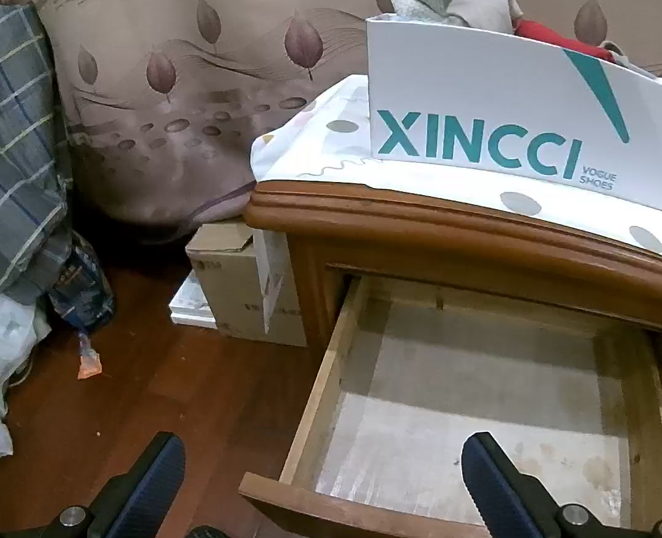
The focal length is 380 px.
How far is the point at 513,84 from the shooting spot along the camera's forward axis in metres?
0.231

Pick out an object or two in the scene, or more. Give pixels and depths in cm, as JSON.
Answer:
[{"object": "white XINCCI shoe box", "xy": [511, 116], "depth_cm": 24.8}, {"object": "cardboard box", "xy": [233, 289], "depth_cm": 69.8}, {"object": "nightstand", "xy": [480, 234], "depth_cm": 23.6}]

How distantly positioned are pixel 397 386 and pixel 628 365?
297mm

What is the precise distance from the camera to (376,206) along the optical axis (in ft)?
0.834

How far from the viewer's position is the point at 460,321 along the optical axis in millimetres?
450

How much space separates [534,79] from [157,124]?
681mm

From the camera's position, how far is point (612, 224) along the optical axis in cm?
22.6

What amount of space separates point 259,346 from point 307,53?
22.80 inches

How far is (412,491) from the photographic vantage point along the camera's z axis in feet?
1.002

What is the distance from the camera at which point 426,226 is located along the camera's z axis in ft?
0.805

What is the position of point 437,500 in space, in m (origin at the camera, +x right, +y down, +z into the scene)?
(0.102, 0.211, 0.296)

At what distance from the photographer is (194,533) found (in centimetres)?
45.4

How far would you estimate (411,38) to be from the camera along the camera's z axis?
0.752 ft

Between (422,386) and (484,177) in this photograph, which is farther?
(422,386)

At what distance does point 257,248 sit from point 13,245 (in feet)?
2.089

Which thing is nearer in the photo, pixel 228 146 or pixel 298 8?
pixel 298 8

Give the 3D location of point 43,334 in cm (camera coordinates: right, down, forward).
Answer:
(-75.8, 13.9, 78.3)

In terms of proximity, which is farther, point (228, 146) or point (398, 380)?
point (228, 146)
